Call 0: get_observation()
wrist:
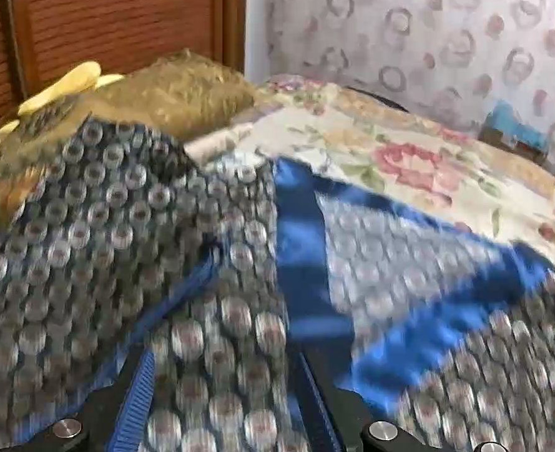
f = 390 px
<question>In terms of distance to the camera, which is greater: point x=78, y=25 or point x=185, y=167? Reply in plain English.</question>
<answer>Point x=78, y=25, by depth.</answer>
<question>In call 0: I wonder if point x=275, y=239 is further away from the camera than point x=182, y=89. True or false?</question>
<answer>false</answer>
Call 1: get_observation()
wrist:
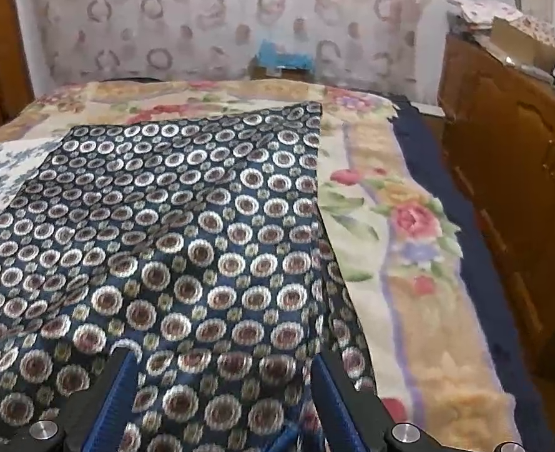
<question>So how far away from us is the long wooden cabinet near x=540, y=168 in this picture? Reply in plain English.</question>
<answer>Somewhere near 107.2 cm.</answer>
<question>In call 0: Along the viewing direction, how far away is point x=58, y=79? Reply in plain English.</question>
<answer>That's 74.3 cm.</answer>
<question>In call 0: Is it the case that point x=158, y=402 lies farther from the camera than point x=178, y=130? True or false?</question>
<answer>false</answer>
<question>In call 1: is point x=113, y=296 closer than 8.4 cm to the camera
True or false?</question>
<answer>false</answer>
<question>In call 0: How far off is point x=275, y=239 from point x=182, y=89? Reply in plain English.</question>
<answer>That's roughly 18.5 cm.</answer>
